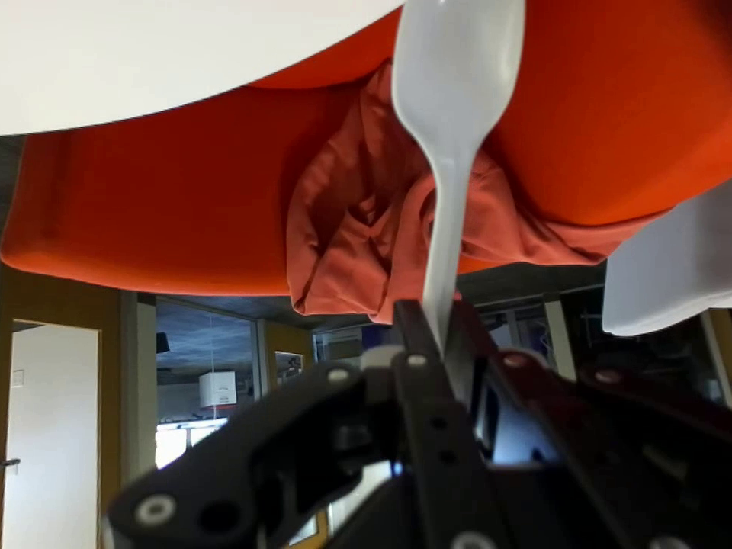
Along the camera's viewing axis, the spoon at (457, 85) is 17.0 cm out.
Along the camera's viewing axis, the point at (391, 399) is 12.2 cm out.
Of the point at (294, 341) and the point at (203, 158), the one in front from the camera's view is the point at (203, 158).
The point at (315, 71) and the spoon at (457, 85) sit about 83.4 cm from each other.
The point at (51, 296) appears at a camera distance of 315.0 cm.
